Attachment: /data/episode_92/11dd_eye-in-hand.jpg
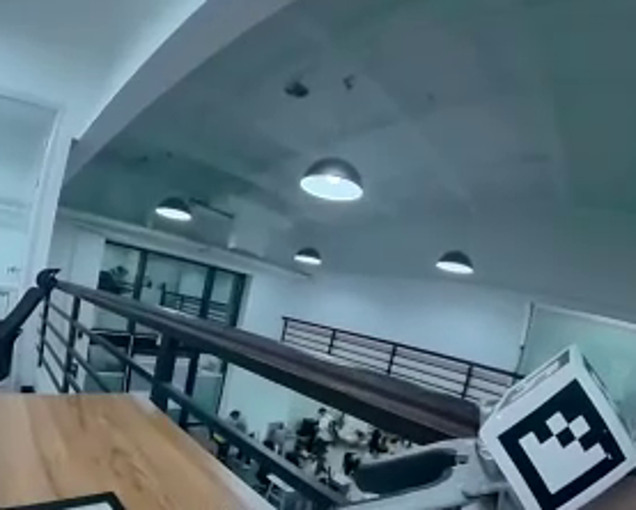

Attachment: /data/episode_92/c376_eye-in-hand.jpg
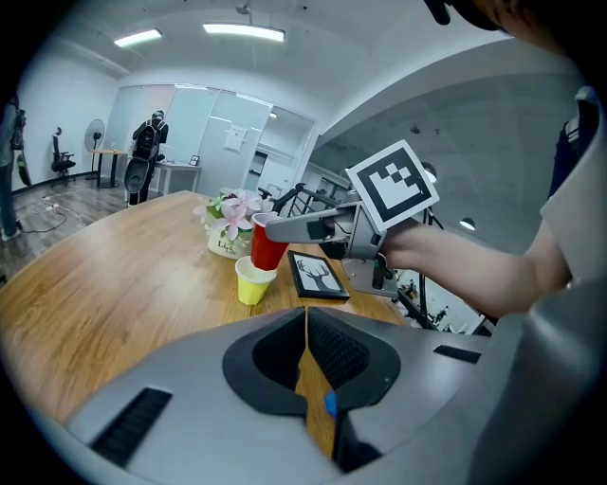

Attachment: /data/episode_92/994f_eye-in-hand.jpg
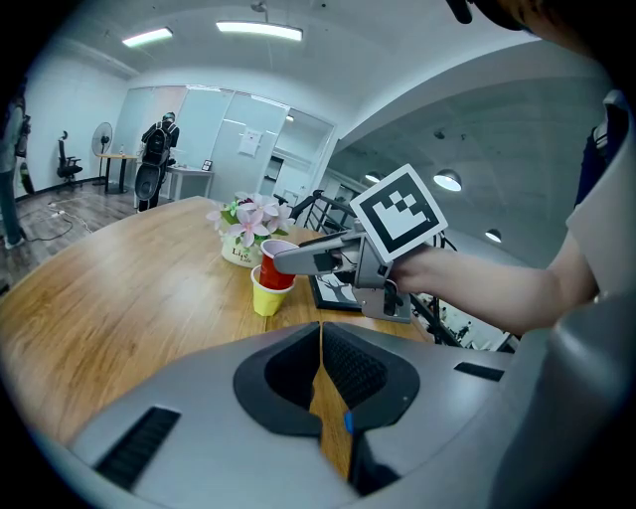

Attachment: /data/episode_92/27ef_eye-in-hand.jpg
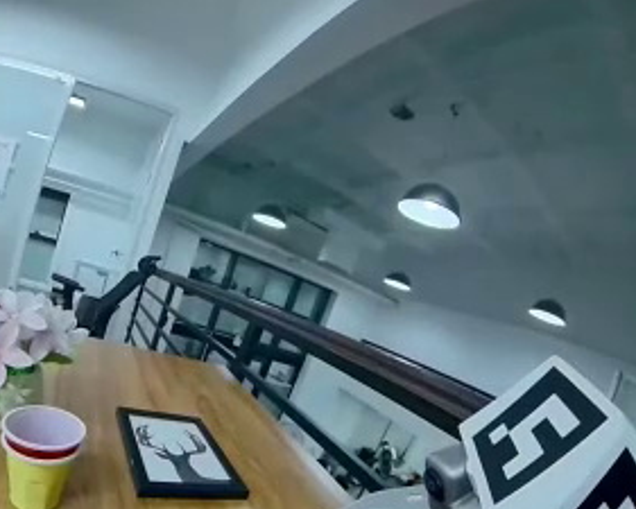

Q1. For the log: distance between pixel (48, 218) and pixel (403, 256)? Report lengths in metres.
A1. 5.95

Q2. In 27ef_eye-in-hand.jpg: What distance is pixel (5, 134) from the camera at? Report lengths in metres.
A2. 2.13

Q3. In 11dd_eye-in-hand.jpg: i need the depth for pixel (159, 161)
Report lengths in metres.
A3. 5.20

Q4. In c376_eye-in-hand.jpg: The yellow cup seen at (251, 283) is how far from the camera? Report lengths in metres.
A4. 0.22

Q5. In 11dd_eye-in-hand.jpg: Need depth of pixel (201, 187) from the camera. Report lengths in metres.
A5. 5.67

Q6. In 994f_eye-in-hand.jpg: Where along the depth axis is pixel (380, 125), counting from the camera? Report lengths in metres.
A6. 1.55

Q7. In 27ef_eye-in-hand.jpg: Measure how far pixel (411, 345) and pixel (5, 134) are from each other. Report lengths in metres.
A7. 6.82

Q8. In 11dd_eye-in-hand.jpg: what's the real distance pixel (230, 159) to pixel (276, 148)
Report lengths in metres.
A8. 0.83

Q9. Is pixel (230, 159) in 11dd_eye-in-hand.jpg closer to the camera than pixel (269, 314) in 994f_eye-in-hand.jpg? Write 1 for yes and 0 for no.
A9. 0

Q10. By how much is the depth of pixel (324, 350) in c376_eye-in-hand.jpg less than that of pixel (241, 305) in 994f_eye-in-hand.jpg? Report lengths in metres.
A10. 0.17

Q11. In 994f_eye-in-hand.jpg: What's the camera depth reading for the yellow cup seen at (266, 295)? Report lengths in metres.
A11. 0.23

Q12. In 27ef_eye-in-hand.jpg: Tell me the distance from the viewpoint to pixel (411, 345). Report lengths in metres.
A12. 6.69

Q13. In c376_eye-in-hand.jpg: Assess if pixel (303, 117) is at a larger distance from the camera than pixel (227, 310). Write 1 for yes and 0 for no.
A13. 1

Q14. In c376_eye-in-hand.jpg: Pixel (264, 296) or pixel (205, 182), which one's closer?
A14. pixel (264, 296)

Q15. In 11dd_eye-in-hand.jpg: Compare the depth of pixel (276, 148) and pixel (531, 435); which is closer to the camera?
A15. pixel (531, 435)

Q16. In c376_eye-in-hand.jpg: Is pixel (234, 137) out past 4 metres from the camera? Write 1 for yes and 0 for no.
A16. 0

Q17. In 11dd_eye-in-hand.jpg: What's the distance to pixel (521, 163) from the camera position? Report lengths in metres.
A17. 4.11

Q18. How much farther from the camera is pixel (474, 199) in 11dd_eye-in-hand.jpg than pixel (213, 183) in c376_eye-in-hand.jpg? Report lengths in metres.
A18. 2.55

